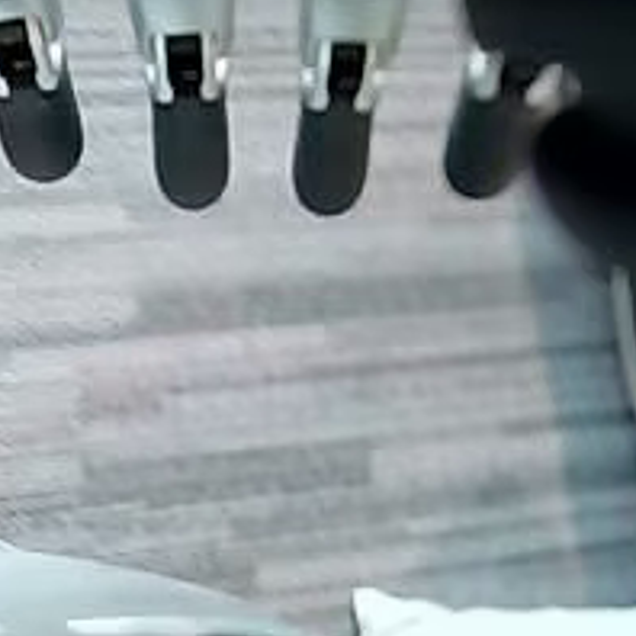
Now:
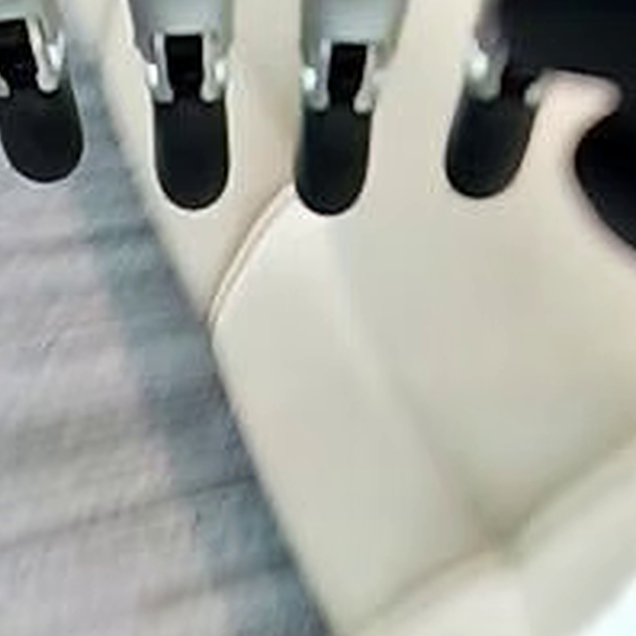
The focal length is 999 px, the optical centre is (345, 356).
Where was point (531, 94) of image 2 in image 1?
on the gripper
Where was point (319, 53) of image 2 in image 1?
on the gripper
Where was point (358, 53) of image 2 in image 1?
on the gripper
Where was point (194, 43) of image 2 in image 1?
on the gripper
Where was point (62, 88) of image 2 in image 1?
on the gripper
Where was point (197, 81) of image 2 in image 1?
on the gripper
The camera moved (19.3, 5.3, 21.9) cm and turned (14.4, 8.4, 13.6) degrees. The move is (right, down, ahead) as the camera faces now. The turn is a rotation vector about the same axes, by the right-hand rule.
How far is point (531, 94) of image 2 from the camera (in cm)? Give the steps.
Match in image 1: it moves with the camera, so can't triangulate
Estimated depth: about 14.2 cm
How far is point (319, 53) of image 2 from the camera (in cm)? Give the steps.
Match in image 1: it moves with the camera, so can't triangulate
Estimated depth: about 15.9 cm
